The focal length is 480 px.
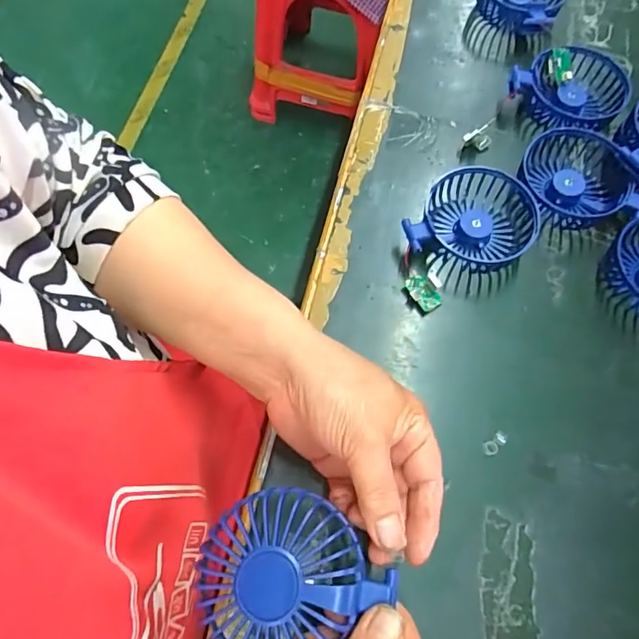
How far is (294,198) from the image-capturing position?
1245 millimetres

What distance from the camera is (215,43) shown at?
1.37 meters

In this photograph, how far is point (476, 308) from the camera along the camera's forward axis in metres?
0.39

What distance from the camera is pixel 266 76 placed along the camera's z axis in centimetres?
118.5

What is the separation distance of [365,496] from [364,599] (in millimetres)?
48

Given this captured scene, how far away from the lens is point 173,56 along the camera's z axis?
1.34 metres

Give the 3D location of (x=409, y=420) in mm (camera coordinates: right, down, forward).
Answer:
(51, 57, 273)

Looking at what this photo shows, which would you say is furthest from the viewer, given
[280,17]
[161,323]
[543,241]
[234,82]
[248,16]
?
[248,16]

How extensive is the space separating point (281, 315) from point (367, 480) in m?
0.11

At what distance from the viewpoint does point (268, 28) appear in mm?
1093

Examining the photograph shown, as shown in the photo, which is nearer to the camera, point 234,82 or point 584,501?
point 584,501

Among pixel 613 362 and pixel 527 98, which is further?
pixel 527 98

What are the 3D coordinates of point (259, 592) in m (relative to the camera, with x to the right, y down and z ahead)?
(-0.029, 0.131, 0.233)

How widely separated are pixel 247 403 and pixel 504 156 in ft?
1.07

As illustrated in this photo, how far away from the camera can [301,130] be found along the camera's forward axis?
4.240ft

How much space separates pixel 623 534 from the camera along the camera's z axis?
31.6 cm

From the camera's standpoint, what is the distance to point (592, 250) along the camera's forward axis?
15.58 inches

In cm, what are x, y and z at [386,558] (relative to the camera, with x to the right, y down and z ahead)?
(3.6, 12.6, 25.5)

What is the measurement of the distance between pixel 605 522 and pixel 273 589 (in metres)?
0.23

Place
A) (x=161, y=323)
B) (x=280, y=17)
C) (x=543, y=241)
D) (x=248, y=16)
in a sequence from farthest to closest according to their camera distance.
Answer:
(x=248, y=16) > (x=280, y=17) > (x=543, y=241) > (x=161, y=323)

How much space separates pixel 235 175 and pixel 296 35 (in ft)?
1.96

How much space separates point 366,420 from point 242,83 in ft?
4.20

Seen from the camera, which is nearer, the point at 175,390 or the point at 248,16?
the point at 175,390
